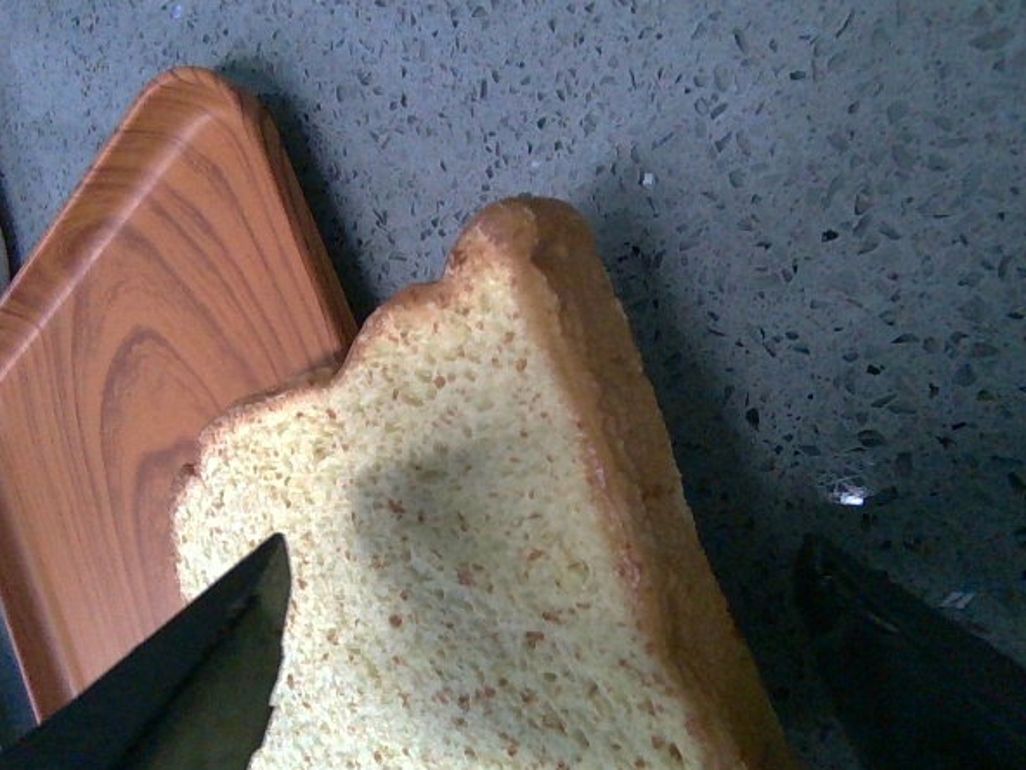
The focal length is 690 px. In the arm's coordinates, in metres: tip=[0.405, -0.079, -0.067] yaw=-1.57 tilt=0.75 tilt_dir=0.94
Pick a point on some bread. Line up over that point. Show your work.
Bread: at (512, 632)
Spot straight below the gripper: (526, 551)
Offset right in the picture ≈ 0.002 m
Offset up in the picture ≈ -0.009 m
Picture right, in the arm's axes = (cos(yaw), sin(yaw)) = (cos(-1.57), sin(-1.57)) = (0.001, -1.000)
Picture up, in the arm's axes = (-sin(yaw), cos(yaw)) = (1.000, 0.001)
Move = offset right × picture right + offset up × picture up = 0.002 × (0.001, -1.000) + (-0.009) × (1.000, 0.001) = (-0.009, -0.002) m
Target = tip + move = (0.405, -0.079) + (-0.009, -0.002) = (0.396, -0.081) m
Length of the move = √((-0.009)² + (-0.002)²) = 0.009 m
Lined up before moving (within 0.02 m)? 0.009 < 0.02, so yes
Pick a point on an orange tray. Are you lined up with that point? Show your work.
Orange tray: at (177, 293)
Spot straight below the gripper: (526, 551)
Offset right in the picture ≈ -0.127 m
Offset up in the picture ≈ 0.039 m
Picture right, in the arm's axes = (cos(yaw), sin(yaw)) = (cos(-1.57), sin(-1.57)) = (0.001, -1.000)
Picture up, in the arm's axes = (-sin(yaw), cos(yaw)) = (1.000, 0.001)
Move = offset right × picture right + offset up × picture up = -0.127 × (0.001, -1.000) + 0.039 × (1.000, 0.001) = (0.039, 0.127) m
Target = tip + move = (0.405, -0.079) + (0.039, 0.127) = (0.444, 0.048) m
Length of the move = √(0.039² + 0.127²) = 0.133 m
Lined up (within 0.02 m)? 0.133 ≥ 0.02, so no
